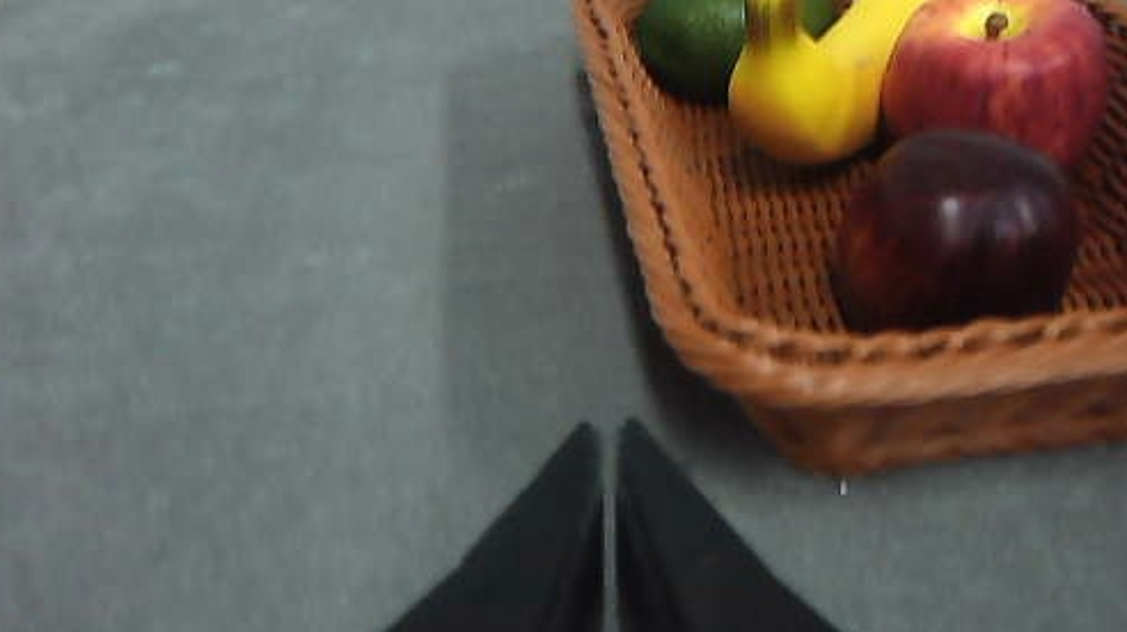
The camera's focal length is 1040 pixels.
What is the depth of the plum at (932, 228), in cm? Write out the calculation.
Actual size: about 6.7 cm
Edge pixels: (829, 242), (1074, 211)
Size in the image = sqrt((1074 - 829)^2 + (242 - 211)^2) = 247 px
Depth = focal length * actual size / size in the image = 1040 * 6.7 / 247 = 28.2 cm
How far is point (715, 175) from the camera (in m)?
0.391
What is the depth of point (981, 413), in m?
0.253
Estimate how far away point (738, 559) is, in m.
0.089
